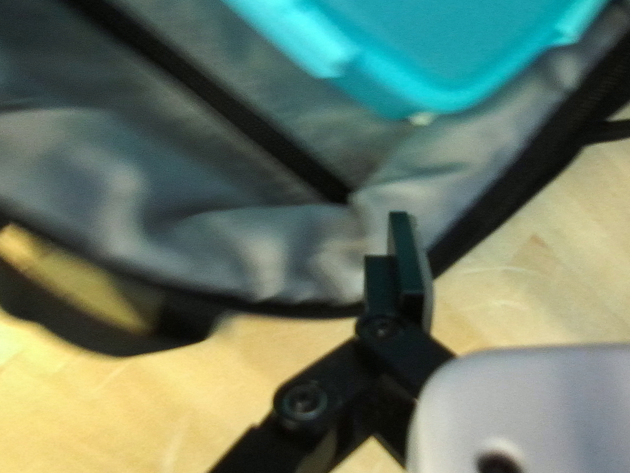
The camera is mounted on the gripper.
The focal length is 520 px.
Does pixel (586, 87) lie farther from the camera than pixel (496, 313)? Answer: no
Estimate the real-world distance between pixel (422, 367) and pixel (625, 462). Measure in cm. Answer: 3.8 cm
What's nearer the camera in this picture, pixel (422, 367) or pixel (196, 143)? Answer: pixel (422, 367)
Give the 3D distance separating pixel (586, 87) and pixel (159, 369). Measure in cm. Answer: 21.0 cm
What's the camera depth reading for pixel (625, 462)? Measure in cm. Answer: 6.0 cm
